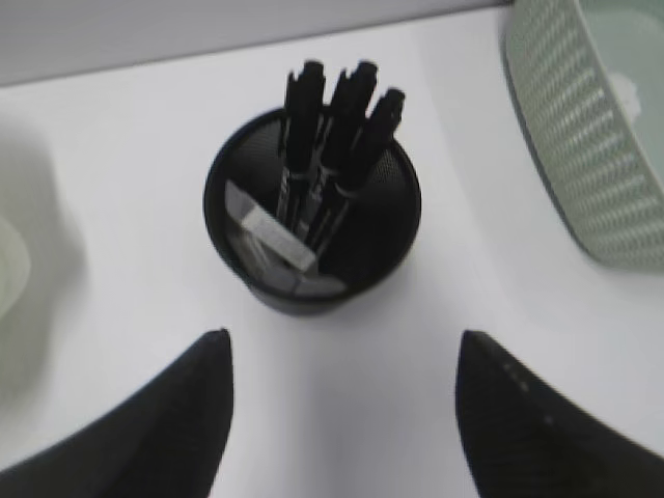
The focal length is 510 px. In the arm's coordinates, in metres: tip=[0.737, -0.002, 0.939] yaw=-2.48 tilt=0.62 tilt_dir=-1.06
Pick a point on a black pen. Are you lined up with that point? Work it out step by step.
Black pen: at (303, 106)
Spot straight below the gripper: (305, 361)
Error right in the image ≈ -0.010 m
Error up in the image ≈ 0.085 m
Image right, in the arm's axes = (cos(yaw), sin(yaw)) = (cos(-2.48), sin(-2.48)) = (-0.789, -0.614)
Image up, in the arm's axes = (-sin(yaw), cos(yaw)) = (0.614, -0.789)
Move = error right × image right + error up × image up = -0.010 × (-0.789, -0.614) + 0.085 × (0.614, -0.789) = (0.060, -0.061) m
New position = tip + move = (0.737, -0.002) + (0.060, -0.061) = (0.797, -0.063) m
Distance to move = √(0.060² + (-0.061)²) = 0.086 m
Lined up (within 0.02 m)? 0.086 ≥ 0.02, so no
